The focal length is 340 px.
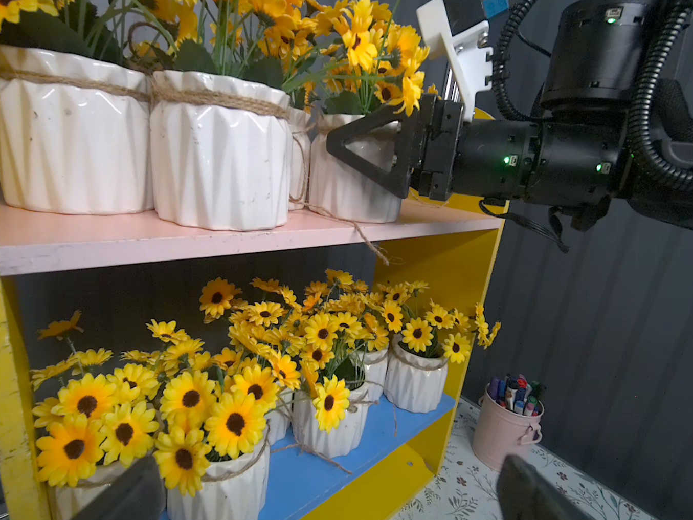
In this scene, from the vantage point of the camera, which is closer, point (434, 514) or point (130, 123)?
point (130, 123)

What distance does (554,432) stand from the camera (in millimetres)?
726

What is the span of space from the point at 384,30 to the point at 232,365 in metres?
0.283

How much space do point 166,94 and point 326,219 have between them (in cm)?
13.9

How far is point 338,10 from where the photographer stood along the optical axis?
271 mm

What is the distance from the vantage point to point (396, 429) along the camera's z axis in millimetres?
453

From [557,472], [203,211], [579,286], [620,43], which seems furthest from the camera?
[579,286]

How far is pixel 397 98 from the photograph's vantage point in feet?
0.818

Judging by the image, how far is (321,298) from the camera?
1.486 feet

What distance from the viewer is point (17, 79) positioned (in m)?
0.175

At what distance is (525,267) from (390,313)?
17.70 inches

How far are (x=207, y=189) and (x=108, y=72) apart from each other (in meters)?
0.087

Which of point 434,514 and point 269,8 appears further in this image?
point 434,514

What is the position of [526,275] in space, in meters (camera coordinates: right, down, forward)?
(0.376, 0.033, 0.748)

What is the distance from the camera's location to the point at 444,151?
239mm

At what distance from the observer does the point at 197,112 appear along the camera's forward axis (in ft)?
0.626

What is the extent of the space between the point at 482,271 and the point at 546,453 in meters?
0.427

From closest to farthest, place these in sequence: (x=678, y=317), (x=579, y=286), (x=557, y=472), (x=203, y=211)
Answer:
(x=203, y=211) < (x=678, y=317) < (x=557, y=472) < (x=579, y=286)

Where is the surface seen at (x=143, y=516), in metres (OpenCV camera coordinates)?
(-0.051, 0.060, 0.080)

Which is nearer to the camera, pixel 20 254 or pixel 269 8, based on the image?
pixel 20 254

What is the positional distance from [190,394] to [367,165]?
205mm

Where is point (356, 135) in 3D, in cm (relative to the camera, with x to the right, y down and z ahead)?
(0.6, -8.8, 26.5)

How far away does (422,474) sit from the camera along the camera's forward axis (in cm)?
55.8
